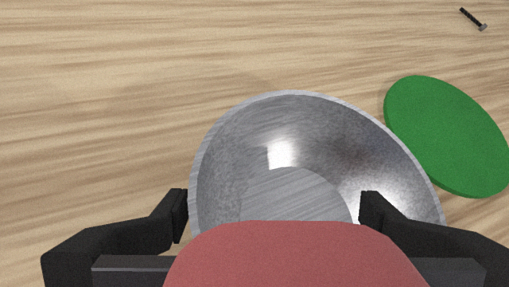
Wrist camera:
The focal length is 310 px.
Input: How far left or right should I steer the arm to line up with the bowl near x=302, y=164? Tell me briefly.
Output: From here, 1.8 cm to the right.
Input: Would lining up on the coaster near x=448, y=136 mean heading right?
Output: yes
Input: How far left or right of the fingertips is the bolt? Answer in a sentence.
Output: It comes to 21.4 cm to the right.
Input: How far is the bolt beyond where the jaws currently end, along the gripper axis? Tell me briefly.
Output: Still 21.7 cm.
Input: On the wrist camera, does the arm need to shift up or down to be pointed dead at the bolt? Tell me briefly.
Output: Should be up.
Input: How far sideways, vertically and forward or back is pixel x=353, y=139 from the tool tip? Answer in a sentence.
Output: Pixel x=353, y=139 is 4.4 cm to the right, 1.6 cm up and 4.2 cm forward.
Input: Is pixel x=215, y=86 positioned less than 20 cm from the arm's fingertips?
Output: yes
